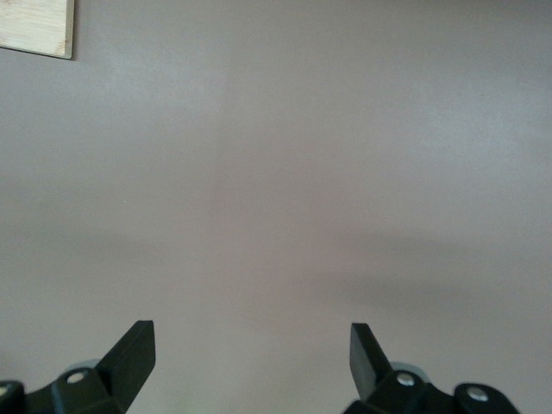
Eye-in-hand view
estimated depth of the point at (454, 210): 534 mm
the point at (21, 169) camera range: 532 mm
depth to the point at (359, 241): 547 mm
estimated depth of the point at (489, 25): 480 mm
